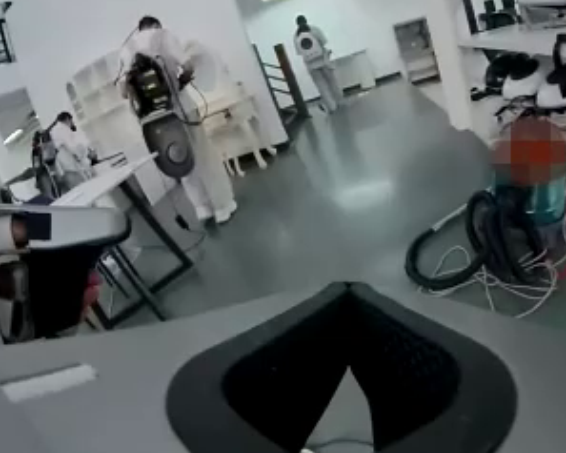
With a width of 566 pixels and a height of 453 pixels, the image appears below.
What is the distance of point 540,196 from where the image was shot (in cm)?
79.0

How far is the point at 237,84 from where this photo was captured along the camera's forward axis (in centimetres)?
304.0

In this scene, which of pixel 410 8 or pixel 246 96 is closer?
pixel 246 96

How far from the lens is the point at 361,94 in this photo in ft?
15.549

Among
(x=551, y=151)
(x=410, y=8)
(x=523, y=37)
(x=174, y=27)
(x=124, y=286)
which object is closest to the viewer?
(x=551, y=151)

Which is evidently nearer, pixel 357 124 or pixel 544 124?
pixel 544 124

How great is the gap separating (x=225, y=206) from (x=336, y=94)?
307.1 centimetres

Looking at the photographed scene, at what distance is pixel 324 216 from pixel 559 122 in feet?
4.577

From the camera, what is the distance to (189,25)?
2789 mm

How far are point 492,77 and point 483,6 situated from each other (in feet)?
19.126

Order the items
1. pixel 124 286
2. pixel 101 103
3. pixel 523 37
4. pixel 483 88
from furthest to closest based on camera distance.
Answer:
pixel 101 103, pixel 124 286, pixel 483 88, pixel 523 37

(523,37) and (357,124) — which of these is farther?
(357,124)

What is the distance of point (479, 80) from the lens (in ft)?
5.266

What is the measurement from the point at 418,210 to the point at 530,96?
856 mm

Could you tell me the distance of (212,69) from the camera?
299.9cm

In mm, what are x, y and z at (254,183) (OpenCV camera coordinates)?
(-291, -417, 2916)

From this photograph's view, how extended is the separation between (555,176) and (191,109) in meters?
2.387

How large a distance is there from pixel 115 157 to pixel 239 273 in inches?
104.20

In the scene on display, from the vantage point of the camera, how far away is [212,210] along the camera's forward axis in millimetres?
2501

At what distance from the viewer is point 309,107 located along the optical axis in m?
5.276

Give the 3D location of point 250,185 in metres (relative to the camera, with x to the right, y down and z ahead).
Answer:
(-0.326, -0.395, 2.900)

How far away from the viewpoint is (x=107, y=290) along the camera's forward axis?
2144 millimetres

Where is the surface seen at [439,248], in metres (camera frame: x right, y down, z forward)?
(0.676, 0.127, 1.182)
